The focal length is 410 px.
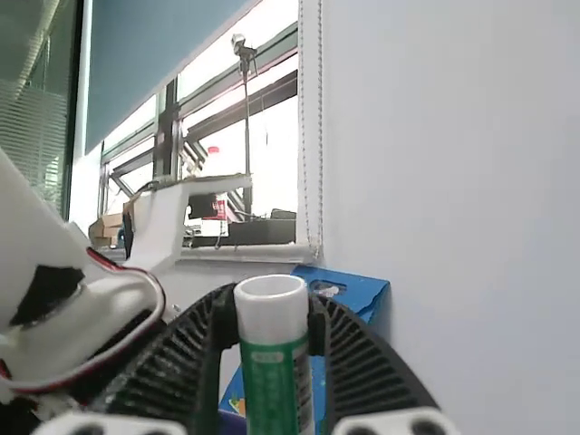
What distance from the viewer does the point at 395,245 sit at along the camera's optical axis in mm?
554

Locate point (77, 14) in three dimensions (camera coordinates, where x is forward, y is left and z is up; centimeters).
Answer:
(260.2, 140.8, 129.4)

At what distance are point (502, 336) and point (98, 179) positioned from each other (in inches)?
82.64

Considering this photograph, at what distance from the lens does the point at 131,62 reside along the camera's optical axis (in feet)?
5.458

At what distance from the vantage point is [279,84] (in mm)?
1001

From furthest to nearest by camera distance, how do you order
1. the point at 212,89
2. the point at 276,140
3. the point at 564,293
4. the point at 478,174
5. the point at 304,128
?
1. the point at 212,89
2. the point at 276,140
3. the point at 304,128
4. the point at 478,174
5. the point at 564,293

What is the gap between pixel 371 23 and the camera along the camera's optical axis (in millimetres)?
632

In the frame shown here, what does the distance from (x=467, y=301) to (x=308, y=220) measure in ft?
0.920

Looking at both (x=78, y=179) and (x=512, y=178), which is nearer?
(x=512, y=178)

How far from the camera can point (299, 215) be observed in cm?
68.7

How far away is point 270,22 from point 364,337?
3.614 ft

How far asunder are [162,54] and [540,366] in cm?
142.2

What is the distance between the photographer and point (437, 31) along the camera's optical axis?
0.539 meters

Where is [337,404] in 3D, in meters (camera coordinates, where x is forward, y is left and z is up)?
(0.081, -0.008, -0.037)

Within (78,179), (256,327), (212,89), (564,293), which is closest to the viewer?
(256,327)

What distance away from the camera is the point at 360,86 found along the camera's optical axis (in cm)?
63.3

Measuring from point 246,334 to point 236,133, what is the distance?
1058mm

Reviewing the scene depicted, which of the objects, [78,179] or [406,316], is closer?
[406,316]

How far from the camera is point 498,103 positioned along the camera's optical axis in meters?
0.468

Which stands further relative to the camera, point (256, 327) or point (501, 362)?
point (501, 362)

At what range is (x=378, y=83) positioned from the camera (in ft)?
1.988

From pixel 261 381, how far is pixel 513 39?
1.624ft

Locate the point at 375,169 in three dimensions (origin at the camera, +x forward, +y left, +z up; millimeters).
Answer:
(591, -112, 70)
